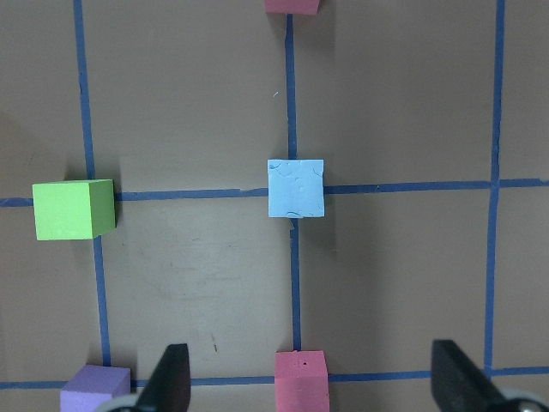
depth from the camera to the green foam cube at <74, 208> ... 0.41 m
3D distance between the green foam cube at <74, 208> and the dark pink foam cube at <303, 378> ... 0.31 m
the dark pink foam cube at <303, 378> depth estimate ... 0.44 m
